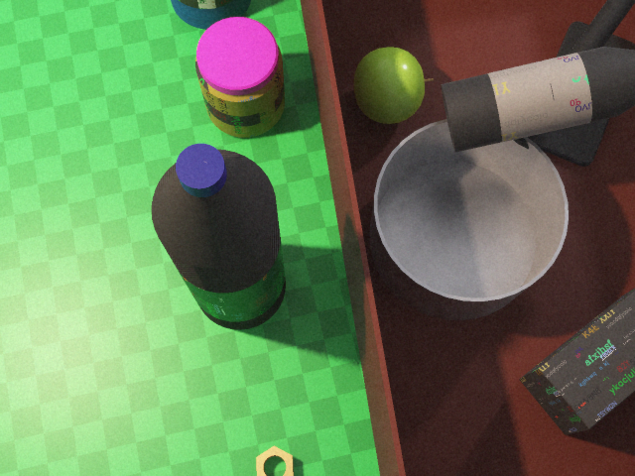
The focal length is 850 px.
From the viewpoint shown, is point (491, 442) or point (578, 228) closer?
point (491, 442)

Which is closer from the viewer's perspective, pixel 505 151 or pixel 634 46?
pixel 505 151

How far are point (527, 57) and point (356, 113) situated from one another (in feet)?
0.627

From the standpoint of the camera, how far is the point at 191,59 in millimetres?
888

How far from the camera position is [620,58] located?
69.2 cm

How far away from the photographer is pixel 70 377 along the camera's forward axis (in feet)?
2.597

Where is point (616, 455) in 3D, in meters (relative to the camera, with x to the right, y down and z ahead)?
(0.272, 0.198, 0.772)

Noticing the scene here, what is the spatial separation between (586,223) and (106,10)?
1.789 feet

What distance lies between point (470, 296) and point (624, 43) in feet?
1.052

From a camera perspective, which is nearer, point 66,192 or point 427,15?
point 66,192

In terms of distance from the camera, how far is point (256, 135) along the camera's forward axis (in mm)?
856

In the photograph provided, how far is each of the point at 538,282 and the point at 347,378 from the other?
0.677 feet

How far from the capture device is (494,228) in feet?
2.721

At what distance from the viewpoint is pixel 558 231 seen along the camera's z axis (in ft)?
2.465

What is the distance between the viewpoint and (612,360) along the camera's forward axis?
2.374 feet

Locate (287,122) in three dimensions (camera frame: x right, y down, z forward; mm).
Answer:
(-31, -118, 868)

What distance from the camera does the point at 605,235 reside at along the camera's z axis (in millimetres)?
832

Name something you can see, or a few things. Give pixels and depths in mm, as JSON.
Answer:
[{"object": "jar", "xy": [241, 76], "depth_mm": 764}]
